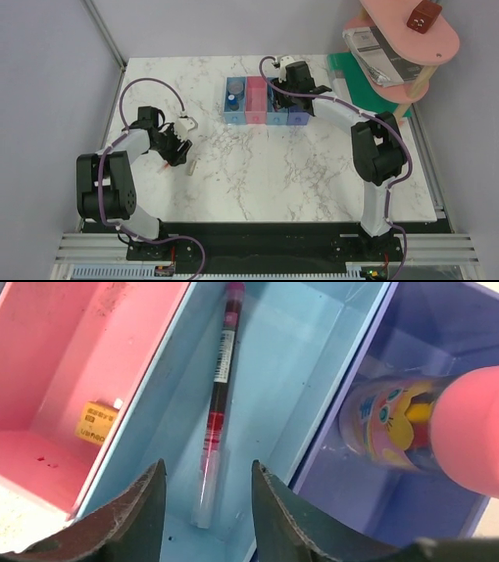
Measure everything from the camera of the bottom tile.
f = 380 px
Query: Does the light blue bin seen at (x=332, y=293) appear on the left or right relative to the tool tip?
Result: right
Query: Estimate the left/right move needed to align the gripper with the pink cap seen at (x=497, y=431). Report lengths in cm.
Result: right by 7.6 cm
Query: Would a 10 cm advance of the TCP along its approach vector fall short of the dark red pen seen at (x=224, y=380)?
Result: nope
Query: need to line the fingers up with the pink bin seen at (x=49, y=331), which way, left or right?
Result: left
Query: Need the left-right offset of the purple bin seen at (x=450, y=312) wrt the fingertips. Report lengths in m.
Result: right by 0.113 m
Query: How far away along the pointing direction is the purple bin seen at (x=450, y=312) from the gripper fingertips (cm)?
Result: 7.1 cm
